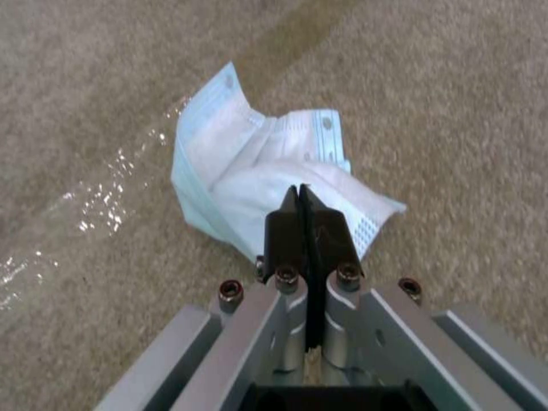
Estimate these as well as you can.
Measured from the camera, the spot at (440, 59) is 229 mm away.
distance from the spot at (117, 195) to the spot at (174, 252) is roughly 51 mm
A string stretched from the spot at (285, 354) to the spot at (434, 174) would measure 142 mm.
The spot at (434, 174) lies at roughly 178 mm from the camera.
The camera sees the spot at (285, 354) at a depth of 88 mm.
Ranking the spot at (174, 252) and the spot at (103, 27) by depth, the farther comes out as the spot at (103, 27).
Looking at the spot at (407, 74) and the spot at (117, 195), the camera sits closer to the spot at (117, 195).
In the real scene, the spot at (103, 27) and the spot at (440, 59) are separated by 294 mm, point to point.
